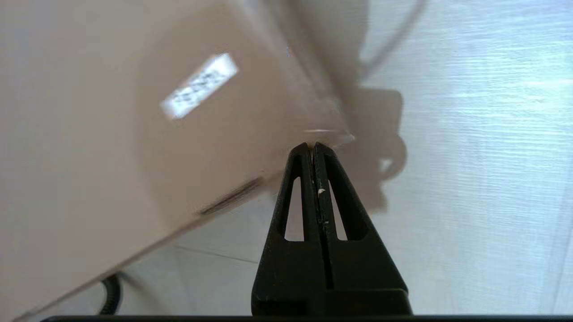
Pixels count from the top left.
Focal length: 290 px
The direct distance between the shoebox and the label works out to 11.5 cm.
The label has a width of 2.1 cm.
Between the shoebox and the label, the object deeper in the scene is the shoebox.
